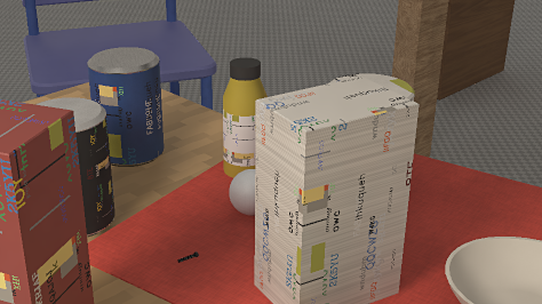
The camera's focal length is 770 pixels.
[request] If I drew a straight line from the can at (x=129, y=103) to the box at (x=332, y=196), how long would it be?
[A] 0.114 m
[B] 0.070 m
[C] 0.308 m
[D] 0.188 m
[reply] C
[request] What's the depth of the point at (x=92, y=76) in this frame?
[A] 0.771 m
[B] 0.427 m
[reply] A
[request] What distance separates the bottle at (x=241, y=114) from the camera?
[A] 0.363 m
[B] 3.210 m
[C] 0.751 m
[D] 1.552 m
[reply] C
[request] Give me the range from the camera to the can at (x=129, y=103).
[A] 0.771 m
[B] 1.529 m
[reply] A
[request] How far does the camera sit from the box at (x=332, y=196)?
[A] 0.174 m
[B] 0.305 m
[C] 0.536 m
[D] 0.099 m
[reply] C
[request] Determine whether the point at (x=347, y=208) or the point at (x=45, y=295) is closer to the camera.
[A] the point at (x=45, y=295)
[B] the point at (x=347, y=208)
[reply] A
[request] I need to know which is nearer the camera, the point at (x=29, y=117) or the point at (x=136, y=202).
[A] the point at (x=136, y=202)
[B] the point at (x=29, y=117)
[reply] B
[request] Which is more close to camera, the point at (x=421, y=132) or the point at (x=288, y=233)?
[A] the point at (x=288, y=233)
[B] the point at (x=421, y=132)
[reply] A
